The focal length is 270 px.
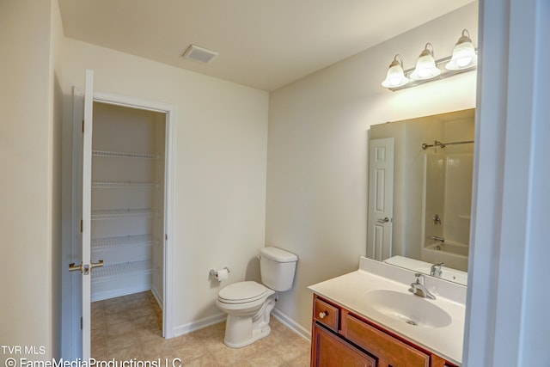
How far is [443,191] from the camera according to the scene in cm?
158

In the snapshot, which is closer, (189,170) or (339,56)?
(339,56)

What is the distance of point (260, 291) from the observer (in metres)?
2.42

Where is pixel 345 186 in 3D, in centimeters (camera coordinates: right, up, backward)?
(55, -3, -213)

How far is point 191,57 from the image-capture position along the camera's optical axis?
2.15m

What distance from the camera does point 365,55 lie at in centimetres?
197

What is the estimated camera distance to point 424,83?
5.41ft

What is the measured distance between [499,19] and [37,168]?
1.72 metres

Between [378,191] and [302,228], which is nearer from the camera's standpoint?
[378,191]

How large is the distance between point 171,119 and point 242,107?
0.76m

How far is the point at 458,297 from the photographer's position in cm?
146

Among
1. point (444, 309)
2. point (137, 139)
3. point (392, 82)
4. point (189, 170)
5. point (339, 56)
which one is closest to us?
point (444, 309)

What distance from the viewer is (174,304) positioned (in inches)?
96.3

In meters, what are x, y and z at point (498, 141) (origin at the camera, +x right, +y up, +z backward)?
(0.34, 0.06, -0.40)

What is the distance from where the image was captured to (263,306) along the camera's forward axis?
251cm

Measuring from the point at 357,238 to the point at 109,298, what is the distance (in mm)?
2956

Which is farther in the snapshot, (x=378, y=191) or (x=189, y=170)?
(x=189, y=170)

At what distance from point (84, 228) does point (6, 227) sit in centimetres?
36

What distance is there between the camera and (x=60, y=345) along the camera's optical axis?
191cm

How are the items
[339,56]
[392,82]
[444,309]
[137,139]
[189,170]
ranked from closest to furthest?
[444,309] < [392,82] < [339,56] < [189,170] < [137,139]

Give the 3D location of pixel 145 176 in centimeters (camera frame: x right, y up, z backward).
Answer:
(-164, 9, -341)

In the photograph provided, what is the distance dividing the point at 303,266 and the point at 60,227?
1929 mm

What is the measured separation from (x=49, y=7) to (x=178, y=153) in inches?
49.9
